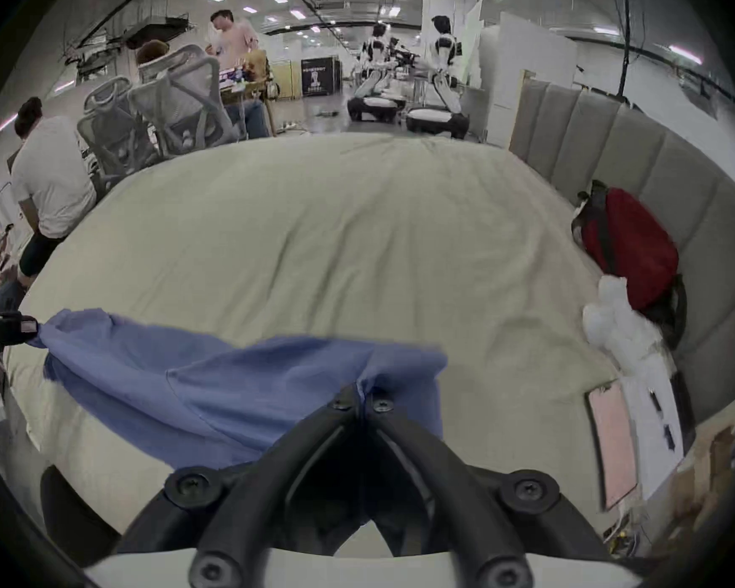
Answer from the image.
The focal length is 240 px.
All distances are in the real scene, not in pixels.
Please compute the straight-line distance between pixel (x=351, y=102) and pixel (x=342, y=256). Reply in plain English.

The estimated distance from pixel (x=342, y=256) to pixel (x=351, y=102) is 345.8 centimetres.

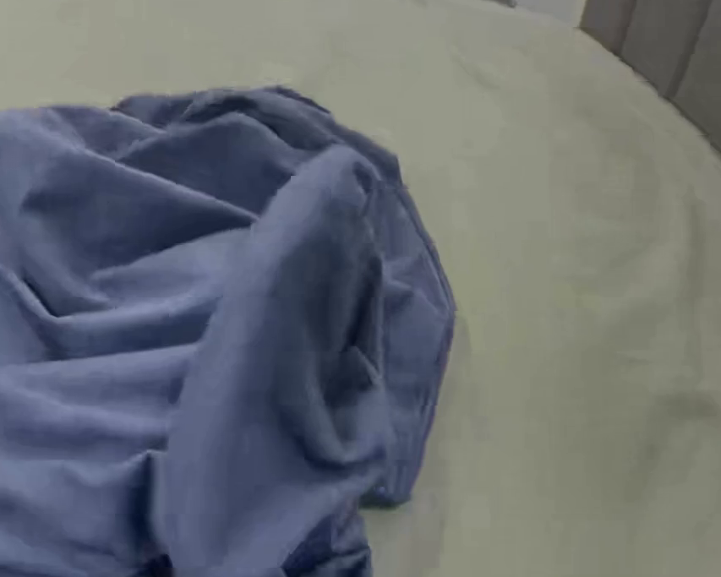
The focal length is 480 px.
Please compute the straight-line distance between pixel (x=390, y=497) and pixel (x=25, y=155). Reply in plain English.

The estimated distance from pixel (x=25, y=155) to pixel (x=390, y=497) is 18.5 centimetres.

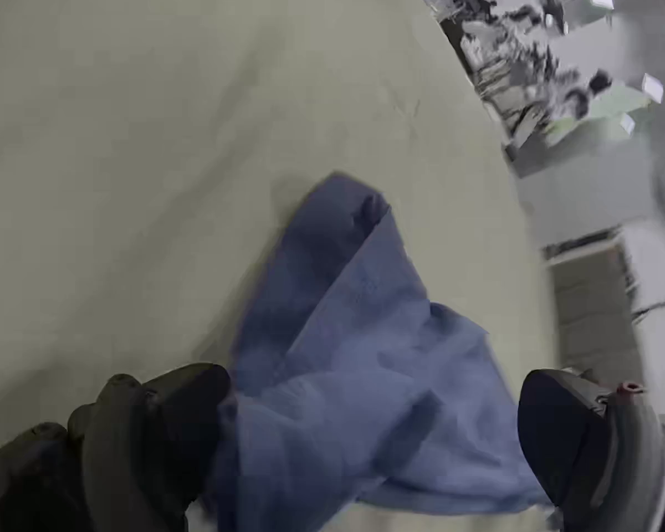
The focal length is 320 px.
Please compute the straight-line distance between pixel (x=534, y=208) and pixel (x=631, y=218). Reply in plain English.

The estimated distance from pixel (x=631, y=218) to pixel (x=534, y=208) is 121.9 centimetres.

